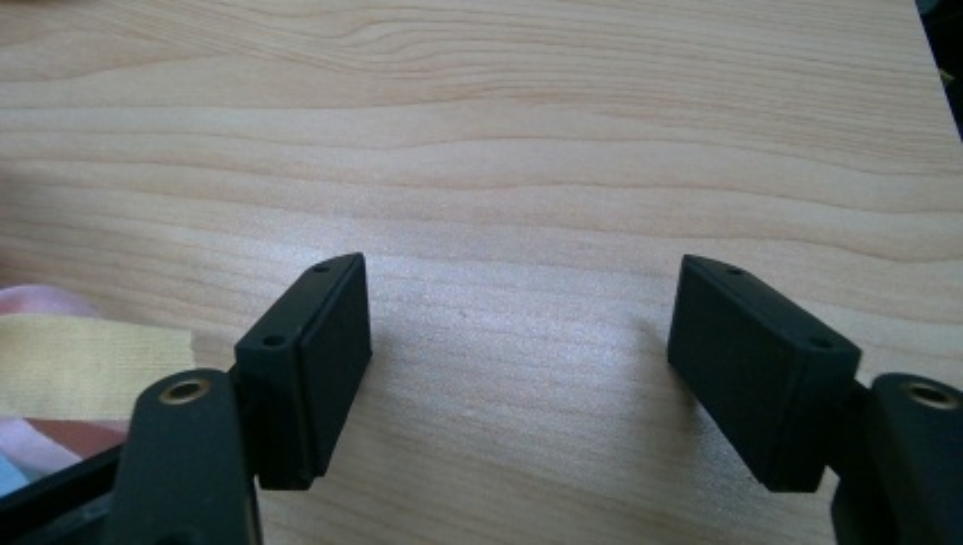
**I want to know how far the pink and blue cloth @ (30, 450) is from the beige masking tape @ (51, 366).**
That's roughly 13 mm.

